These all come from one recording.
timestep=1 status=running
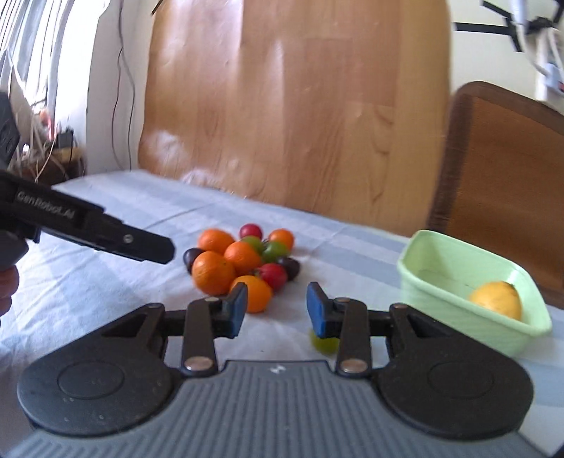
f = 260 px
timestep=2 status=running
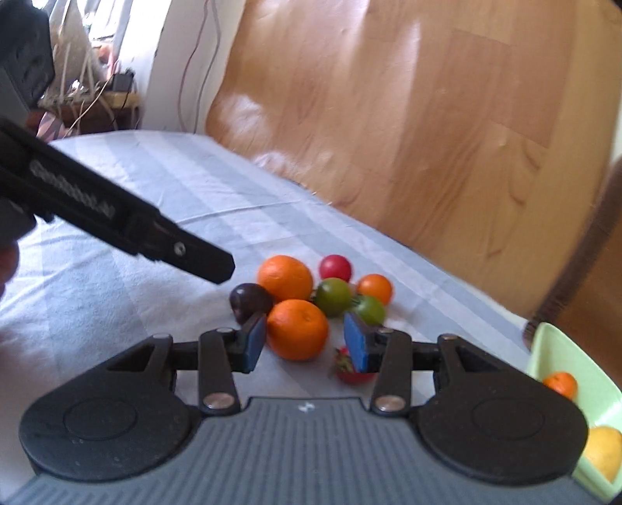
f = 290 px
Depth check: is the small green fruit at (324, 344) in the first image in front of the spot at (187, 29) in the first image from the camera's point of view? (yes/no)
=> Yes.
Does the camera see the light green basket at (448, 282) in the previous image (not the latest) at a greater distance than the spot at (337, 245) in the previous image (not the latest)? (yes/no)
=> No.
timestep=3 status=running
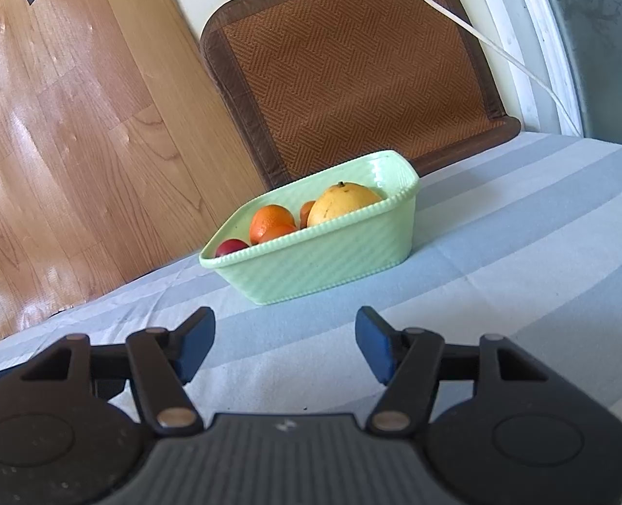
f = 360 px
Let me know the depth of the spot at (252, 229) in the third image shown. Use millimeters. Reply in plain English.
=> Its depth is about 279 millimeters.
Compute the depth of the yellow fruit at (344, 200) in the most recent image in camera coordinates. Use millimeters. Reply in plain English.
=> Roughly 244 millimeters.
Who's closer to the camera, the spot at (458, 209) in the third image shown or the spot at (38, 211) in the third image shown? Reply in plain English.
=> The spot at (458, 209) in the third image shown, it seems.
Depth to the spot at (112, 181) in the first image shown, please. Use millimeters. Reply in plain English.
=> Roughly 522 millimeters.
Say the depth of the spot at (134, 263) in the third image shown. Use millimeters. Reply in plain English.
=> That's 517 millimeters.
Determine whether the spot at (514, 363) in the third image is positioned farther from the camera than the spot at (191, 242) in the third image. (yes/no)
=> No.
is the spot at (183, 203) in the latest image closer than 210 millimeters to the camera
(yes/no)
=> No.
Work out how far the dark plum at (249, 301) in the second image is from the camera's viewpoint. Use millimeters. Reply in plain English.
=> Somewhere near 172 millimeters.
